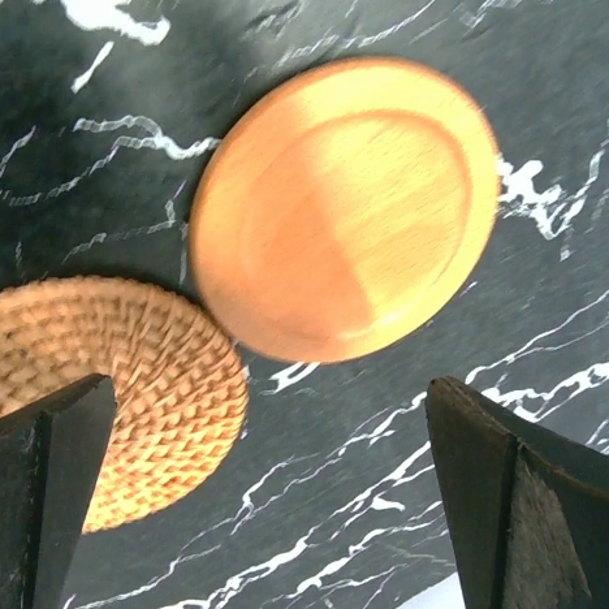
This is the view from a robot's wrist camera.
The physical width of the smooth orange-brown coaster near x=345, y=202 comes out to 88 mm.
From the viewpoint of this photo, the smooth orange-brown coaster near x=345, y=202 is 148 mm away.
